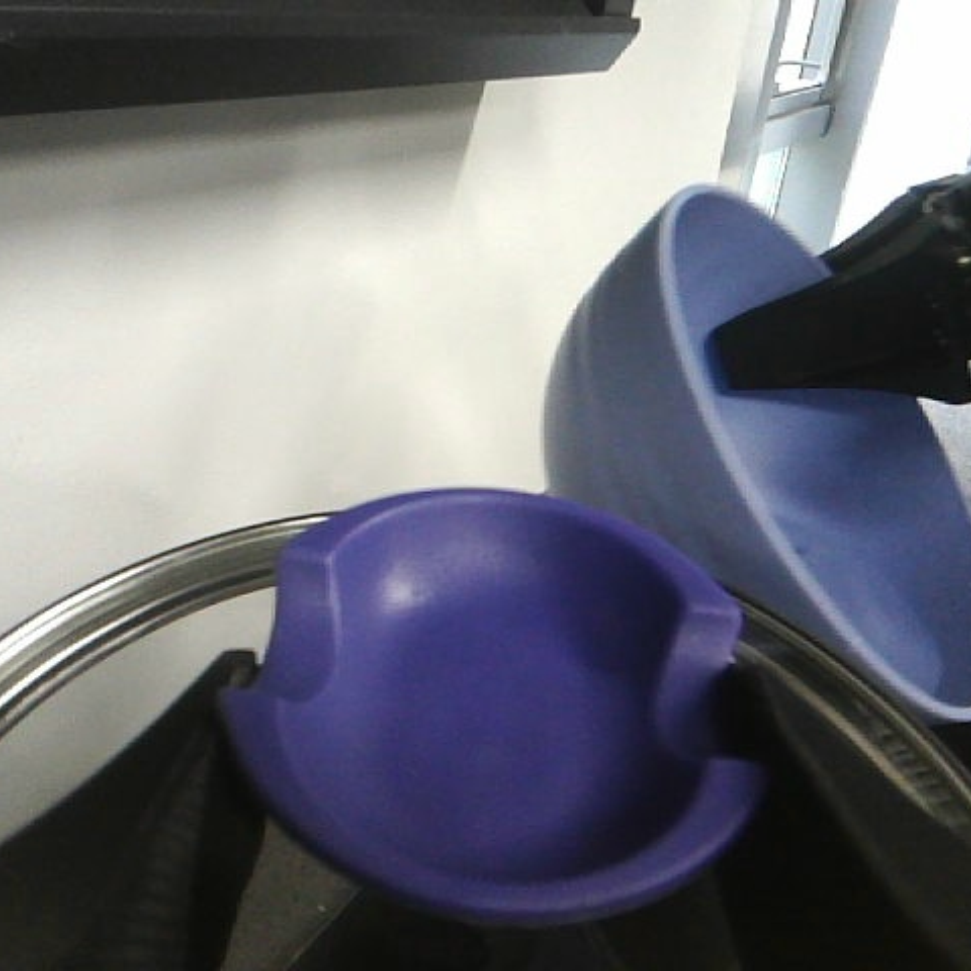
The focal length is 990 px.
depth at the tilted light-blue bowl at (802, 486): 31.1 centimetres.
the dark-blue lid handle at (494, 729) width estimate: 5.6 centimetres.
